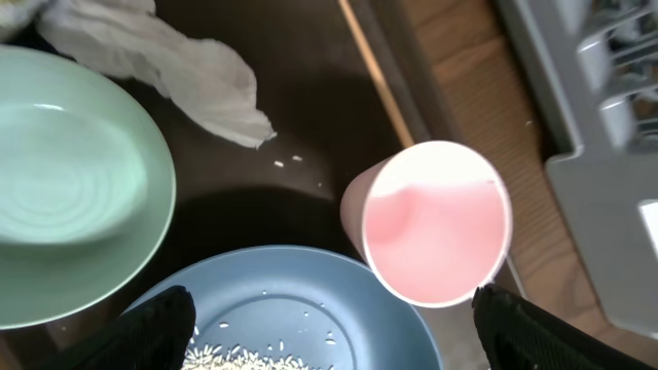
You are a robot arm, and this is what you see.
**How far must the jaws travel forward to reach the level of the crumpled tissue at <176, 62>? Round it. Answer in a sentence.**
Measured along the approach axis, the fingertips are short of the crumpled tissue at <176, 62> by 14cm.

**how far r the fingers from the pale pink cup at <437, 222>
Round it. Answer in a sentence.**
The pale pink cup at <437, 222> is located 13cm from the end effector's fingertips.

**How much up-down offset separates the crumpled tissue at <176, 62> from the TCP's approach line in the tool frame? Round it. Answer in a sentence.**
In the end effector's frame, the crumpled tissue at <176, 62>'s up/down displacement from the approach line is 5cm up.

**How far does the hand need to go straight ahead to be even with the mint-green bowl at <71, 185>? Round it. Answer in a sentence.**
The approach-axis offset between the TCP and the mint-green bowl at <71, 185> is 10cm.

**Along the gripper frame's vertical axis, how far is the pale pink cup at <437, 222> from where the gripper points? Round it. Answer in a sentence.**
The up/down offset of the pale pink cup at <437, 222> from the tool axis, in the gripper frame, is 4cm down.

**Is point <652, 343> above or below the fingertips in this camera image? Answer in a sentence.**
In the camera image, point <652, 343> is below the fingertips.

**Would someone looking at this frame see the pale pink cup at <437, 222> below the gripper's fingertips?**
No.

